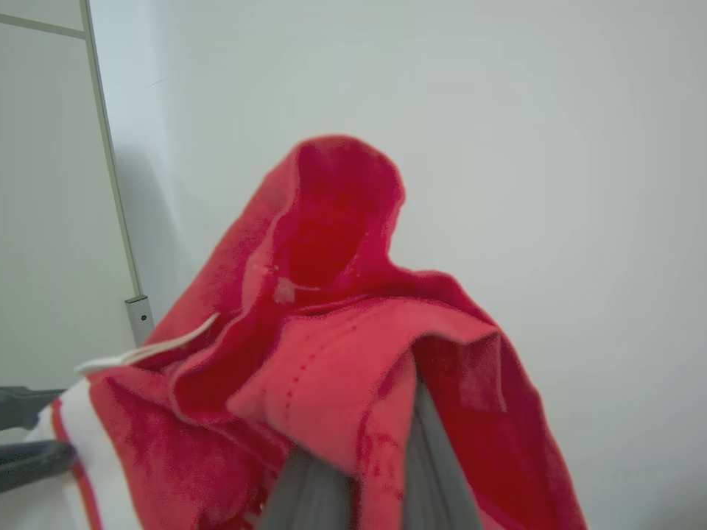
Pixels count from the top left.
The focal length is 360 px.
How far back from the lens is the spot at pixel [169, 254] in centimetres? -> about 100.6 cm
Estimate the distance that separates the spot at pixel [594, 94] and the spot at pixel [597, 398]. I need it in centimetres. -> about 39.9 cm
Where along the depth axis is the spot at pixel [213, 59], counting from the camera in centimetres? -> about 73.4 cm
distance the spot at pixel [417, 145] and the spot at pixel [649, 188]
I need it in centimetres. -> about 30.0 cm
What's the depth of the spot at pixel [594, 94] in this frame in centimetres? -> about 40.6 cm
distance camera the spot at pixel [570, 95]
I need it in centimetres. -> about 42.1 cm
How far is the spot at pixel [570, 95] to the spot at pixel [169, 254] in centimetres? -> about 96.7 cm
